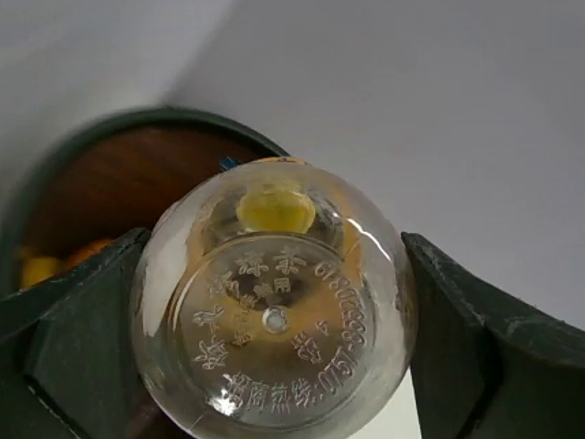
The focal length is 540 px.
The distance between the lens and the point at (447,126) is 0.481 metres.
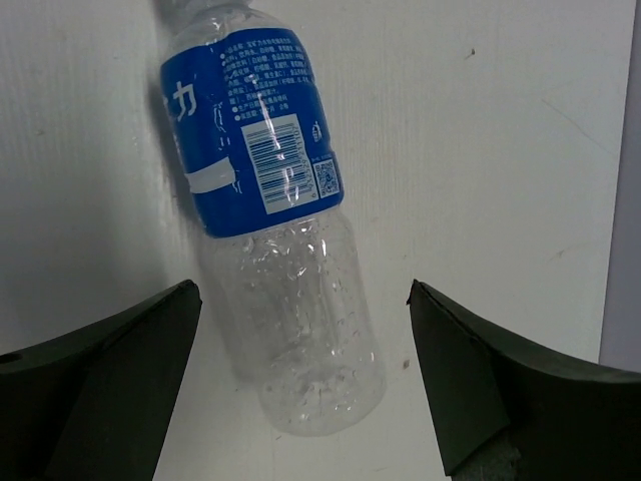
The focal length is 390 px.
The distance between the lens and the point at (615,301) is 0.340 metres.
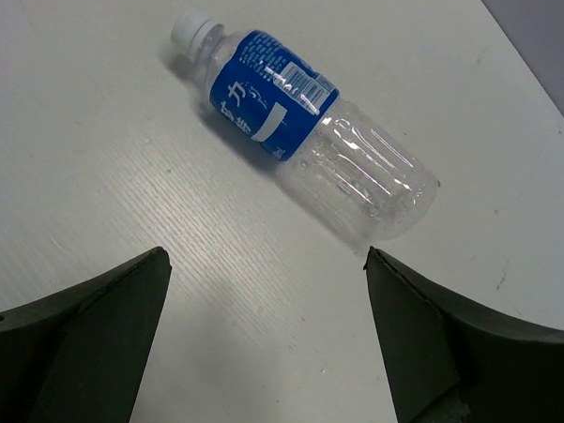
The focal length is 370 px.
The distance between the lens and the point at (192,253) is 0.249 metres.
